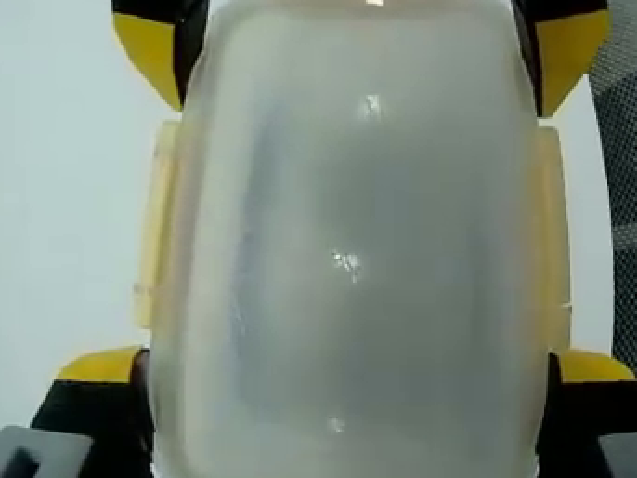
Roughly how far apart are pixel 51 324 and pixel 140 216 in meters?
0.10

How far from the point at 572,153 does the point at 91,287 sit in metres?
0.26

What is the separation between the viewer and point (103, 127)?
21.4 cm

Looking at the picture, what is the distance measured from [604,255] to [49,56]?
0.40m

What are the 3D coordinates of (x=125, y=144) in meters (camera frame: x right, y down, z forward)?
(-0.115, -0.050, 0.207)

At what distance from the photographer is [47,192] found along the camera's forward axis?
0.22 metres

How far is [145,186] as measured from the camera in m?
0.20

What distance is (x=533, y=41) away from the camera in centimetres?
7.7

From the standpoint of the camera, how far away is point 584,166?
0.507ft

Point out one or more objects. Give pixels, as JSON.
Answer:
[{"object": "container", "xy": [348, 257]}, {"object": "table", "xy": [4, 183]}]

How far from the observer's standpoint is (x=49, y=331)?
0.20 m

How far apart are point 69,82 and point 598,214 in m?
0.34

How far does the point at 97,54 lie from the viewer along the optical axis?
228 millimetres

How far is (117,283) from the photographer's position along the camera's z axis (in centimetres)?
19.5

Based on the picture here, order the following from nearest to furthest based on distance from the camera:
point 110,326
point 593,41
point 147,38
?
point 593,41 → point 147,38 → point 110,326

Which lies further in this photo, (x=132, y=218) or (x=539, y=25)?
(x=132, y=218)

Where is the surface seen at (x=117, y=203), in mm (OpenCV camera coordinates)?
(-114, -15, 202)

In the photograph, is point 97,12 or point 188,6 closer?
point 188,6
